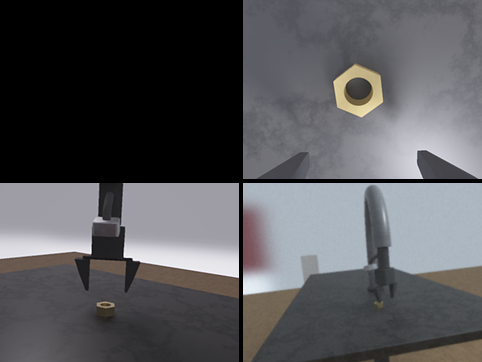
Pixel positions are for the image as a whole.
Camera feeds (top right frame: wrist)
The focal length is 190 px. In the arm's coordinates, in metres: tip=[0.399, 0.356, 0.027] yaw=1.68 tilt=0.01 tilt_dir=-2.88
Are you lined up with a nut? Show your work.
Nut: at (356, 104)
Going straight down, the gripper lands at: (362, 136)
Error right in the image ≈ -0.003 m
Error up in the image ≈ 0.030 m
Image right, in the arm's axes = (cos(yaw), sin(yaw)) = (cos(1.68), sin(1.68)) = (-0.109, 0.994)
Image up, in the arm's axes = (-sin(yaw), cos(yaw)) = (-0.994, -0.109)
Move = error right × image right + error up × image up = -0.003 × (-0.109, 0.994) + 0.030 × (-0.994, -0.109) = (-0.029, -0.006) m
Goal = tip + move = (0.399, 0.356) + (-0.029, -0.006) = (0.370, 0.350) m
Length of the move = √((-0.029)² + (-0.006)²) = 0.030 m
Lined up (within 0.02 m)? 0.030 ≥ 0.02, so no
